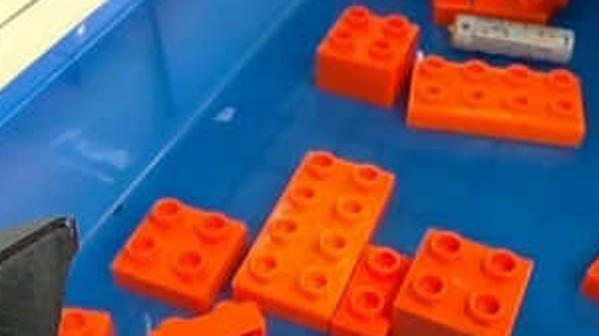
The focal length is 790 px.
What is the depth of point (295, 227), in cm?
22.9
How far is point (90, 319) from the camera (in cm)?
20.6
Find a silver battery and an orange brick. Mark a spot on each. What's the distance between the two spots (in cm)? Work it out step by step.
Silver battery: at (474, 32), depth: about 29.6 cm
Orange brick: at (460, 299), depth: about 20.4 cm
Offset across the image: about 9.3 cm
Depth offset = 29.6 - 20.4 = 9.2 cm
Total distance = sqrt(offset across the image^2 + depth offset^2) = sqrt(9.3^2 + 9.2^2) = 13.1 cm
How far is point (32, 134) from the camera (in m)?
0.207
